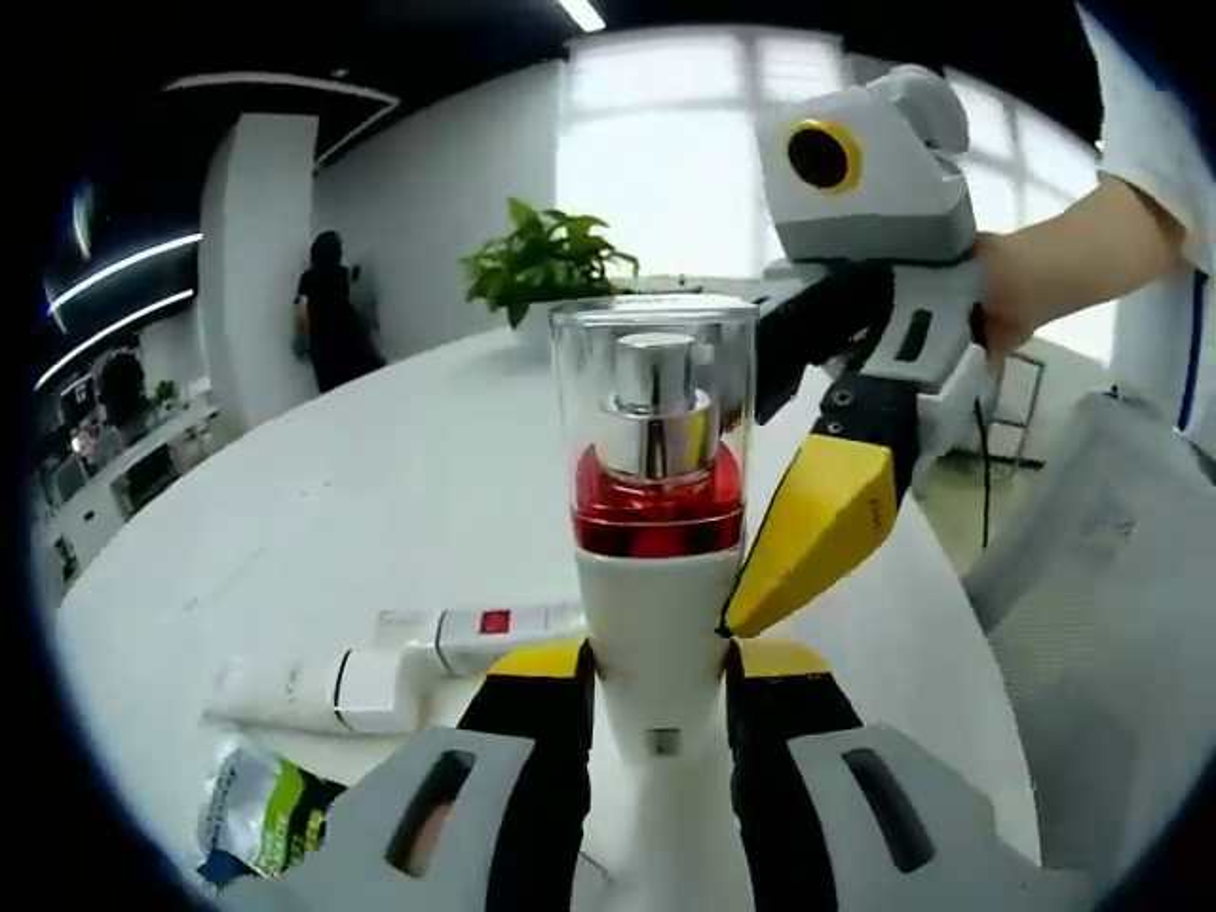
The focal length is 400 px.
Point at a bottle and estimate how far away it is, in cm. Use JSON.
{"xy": [656, 371], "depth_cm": 6.5}
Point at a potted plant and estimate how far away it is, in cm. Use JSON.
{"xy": [555, 257], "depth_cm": 77.0}
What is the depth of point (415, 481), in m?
0.356
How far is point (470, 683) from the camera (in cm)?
16.8
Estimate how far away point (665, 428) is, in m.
0.069
